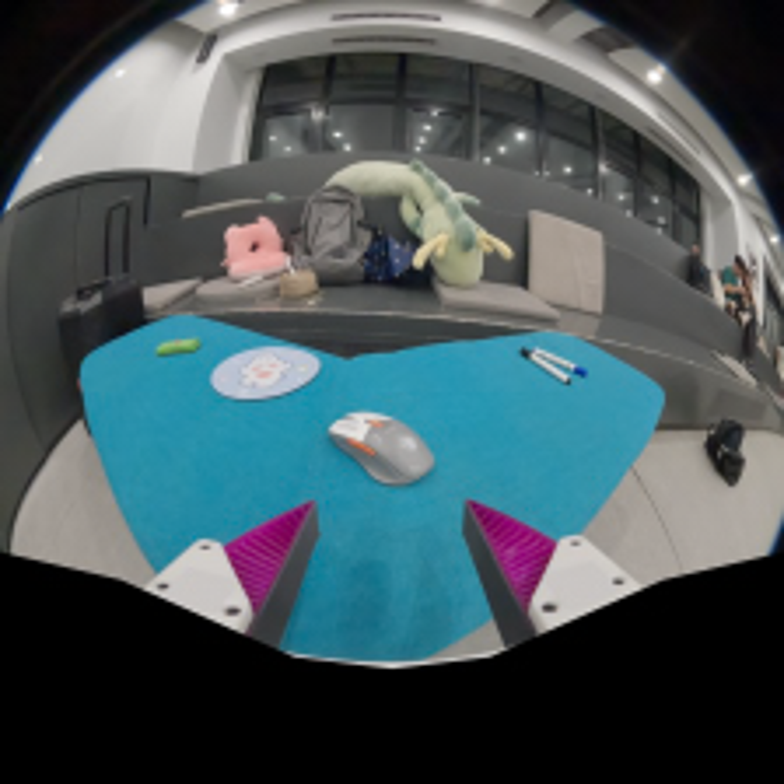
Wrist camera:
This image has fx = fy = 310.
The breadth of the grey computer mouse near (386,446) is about 2 inches.
